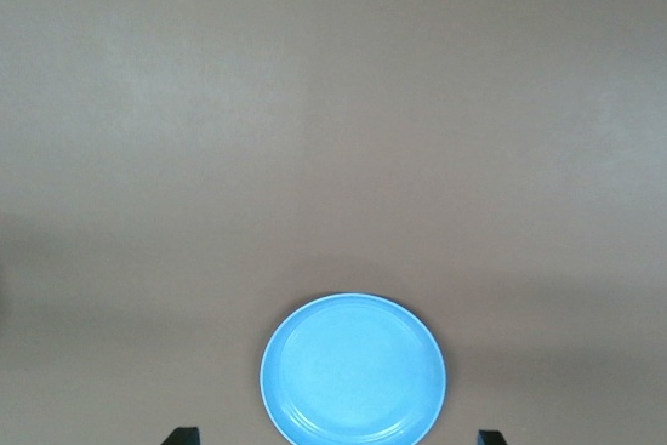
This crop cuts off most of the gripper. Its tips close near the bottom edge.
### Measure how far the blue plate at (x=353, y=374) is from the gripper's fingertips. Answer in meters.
0.351

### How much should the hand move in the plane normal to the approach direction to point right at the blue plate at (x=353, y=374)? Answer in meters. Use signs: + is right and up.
-0.008, -0.093

